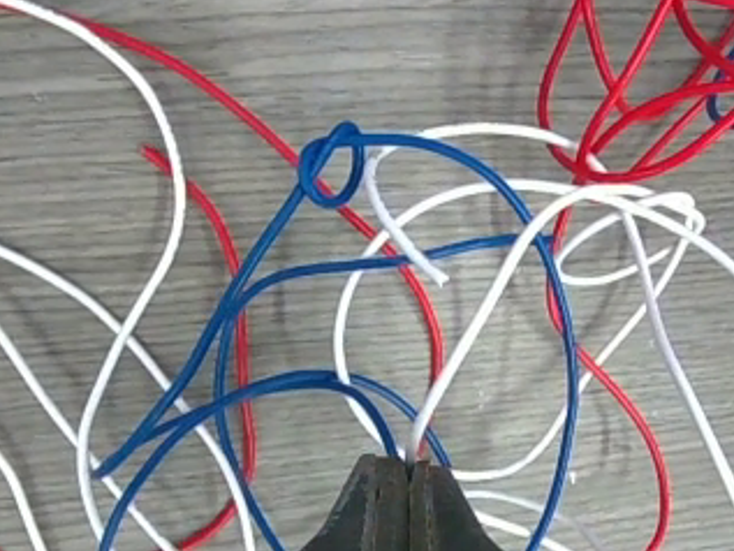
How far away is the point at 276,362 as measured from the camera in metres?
0.19

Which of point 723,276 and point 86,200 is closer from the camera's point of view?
point 86,200

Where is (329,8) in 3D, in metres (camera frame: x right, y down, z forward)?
(-0.007, -0.050, 0.178)

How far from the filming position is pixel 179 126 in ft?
0.58

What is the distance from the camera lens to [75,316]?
17.6 cm

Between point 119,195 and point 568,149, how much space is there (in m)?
0.09

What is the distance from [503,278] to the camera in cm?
17.2

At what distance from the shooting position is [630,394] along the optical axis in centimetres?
20.8

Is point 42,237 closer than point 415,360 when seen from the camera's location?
Yes

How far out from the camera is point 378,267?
0.599 ft

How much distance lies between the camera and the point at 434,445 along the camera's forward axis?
19.6 cm

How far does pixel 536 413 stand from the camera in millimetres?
203

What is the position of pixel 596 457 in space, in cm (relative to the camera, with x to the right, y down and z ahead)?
(5.4, 4.3, 20.9)

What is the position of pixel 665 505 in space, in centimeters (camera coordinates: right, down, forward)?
(7.2, 5.6, 21.2)

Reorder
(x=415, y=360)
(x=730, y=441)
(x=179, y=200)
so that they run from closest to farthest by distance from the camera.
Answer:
(x=179, y=200) < (x=415, y=360) < (x=730, y=441)

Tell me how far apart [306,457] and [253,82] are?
76 millimetres

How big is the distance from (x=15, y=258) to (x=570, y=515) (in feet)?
0.44

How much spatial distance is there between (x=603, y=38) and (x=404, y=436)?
94 mm

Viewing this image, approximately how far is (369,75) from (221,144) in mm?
32

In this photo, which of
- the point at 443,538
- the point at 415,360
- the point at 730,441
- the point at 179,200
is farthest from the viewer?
the point at 730,441

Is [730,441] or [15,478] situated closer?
[15,478]

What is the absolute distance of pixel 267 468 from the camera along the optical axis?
0.19m

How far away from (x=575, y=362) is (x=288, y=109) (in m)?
0.08
